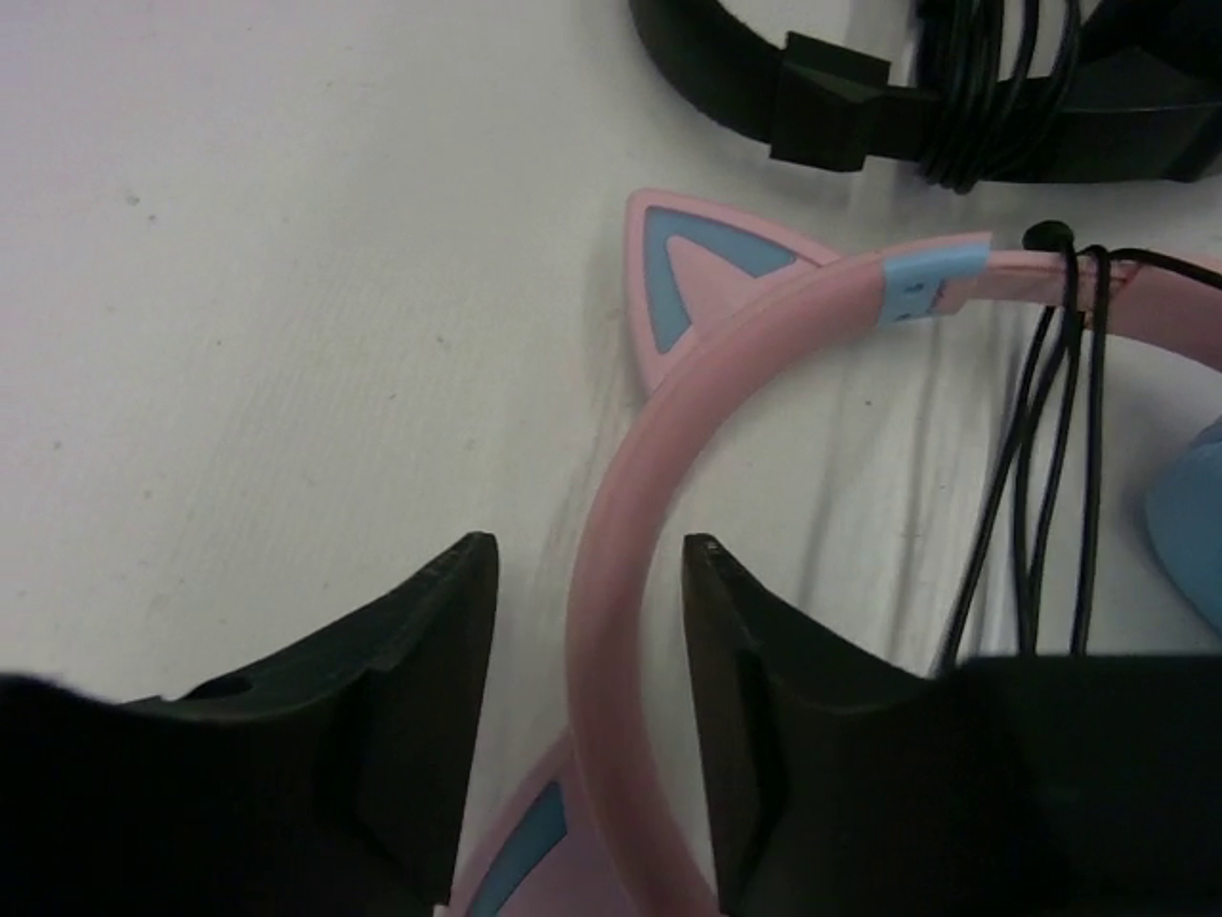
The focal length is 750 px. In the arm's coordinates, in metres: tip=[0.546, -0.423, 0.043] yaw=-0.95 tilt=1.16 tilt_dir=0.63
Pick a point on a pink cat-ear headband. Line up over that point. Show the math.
Pink cat-ear headband: at (736, 297)
Spot straight below the gripper: (587, 550)
Gap right in the image ≈ 0.031 m
Gap up in the image ≈ 0.050 m
Image right, in the arm's axes = (cos(yaw), sin(yaw)) = (cos(-0.95), sin(-0.95)) = (0.582, -0.813)
Image up, in the arm's axes = (-sin(yaw), cos(yaw)) = (0.813, 0.582)
Move = gap right * image right + gap up * image up = 0.031 * (0.582, -0.813) + 0.050 * (0.813, 0.582) = (0.059, 0.004) m
New position = tip + move = (0.546, -0.423) + (0.059, 0.004) = (0.605, -0.419) m
Distance to move = sqrt(0.059^2 + 0.004^2) = 0.059 m
Already lined up (within 0.02 m)? 0.059 >= 0.02, so no
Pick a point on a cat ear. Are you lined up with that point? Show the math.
Cat ear: at (707, 258)
Spot straight below the gripper: (587, 550)
Gap right in the image ≈ 0.025 m
Gap up in the image ≈ 0.059 m
Image right, in the arm's axes = (cos(yaw), sin(yaw)) = (cos(-0.95), sin(-0.95)) = (0.582, -0.813)
Image up, in the arm's axes = (-sin(yaw), cos(yaw)) = (0.813, 0.582)
Move = gap right * image right + gap up * image up = 0.025 * (0.582, -0.813) + 0.059 * (0.813, 0.582) = (0.063, 0.014) m
New position = tip + move = (0.546, -0.423) + (0.063, 0.014) = (0.609, -0.409) m
Distance to move = sqrt(0.063^2 + 0.014^2) = 0.065 m
Lined up (within 0.02 m)? 0.065 >= 0.02, so no
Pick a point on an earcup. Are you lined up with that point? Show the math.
Earcup: at (1186, 495)
Spot straight below the gripper: (587, 550)
Gap right in the image ≈ 0.133 m
Gap up in the image ≈ 0.013 m
Image right, in the arm's axes = (cos(yaw), sin(yaw)) = (cos(-0.95), sin(-0.95)) = (0.582, -0.813)
Image up, in the arm's axes = (-sin(yaw), cos(yaw)) = (0.813, 0.582)
Move = gap right * image right + gap up * image up = 0.133 * (0.582, -0.813) + 0.013 * (0.813, 0.582) = (0.088, -0.101) m
New position = tip + move = (0.546, -0.423) + (0.088, -0.101) = (0.634, -0.524) m
Distance to move = sqrt(0.088^2 + (-0.101)^2) = 0.134 m
Lined up (within 0.02 m)? 0.134 >= 0.02, so no
